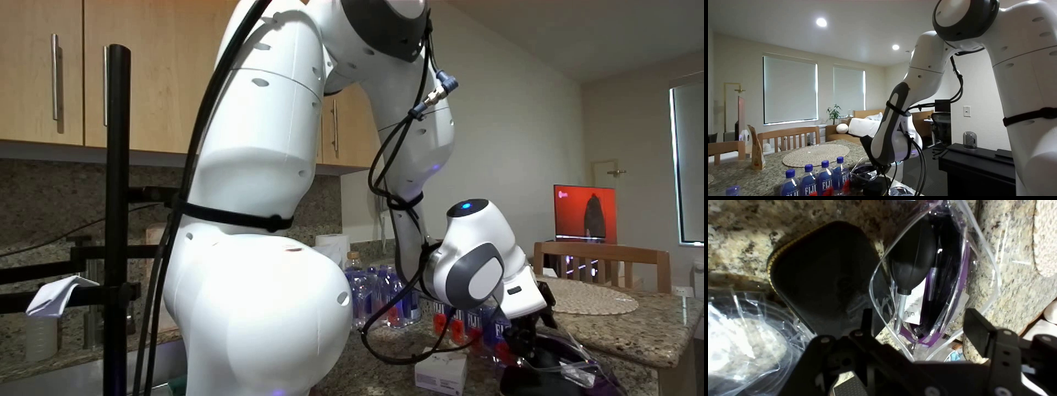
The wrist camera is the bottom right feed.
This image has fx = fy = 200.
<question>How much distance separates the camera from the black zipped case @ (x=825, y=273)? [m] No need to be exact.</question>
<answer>0.18</answer>
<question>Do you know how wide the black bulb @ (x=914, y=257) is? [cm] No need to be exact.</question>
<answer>7</answer>
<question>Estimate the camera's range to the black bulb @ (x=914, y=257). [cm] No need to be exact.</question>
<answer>22</answer>
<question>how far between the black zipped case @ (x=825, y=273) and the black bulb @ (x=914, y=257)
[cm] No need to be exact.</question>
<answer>10</answer>
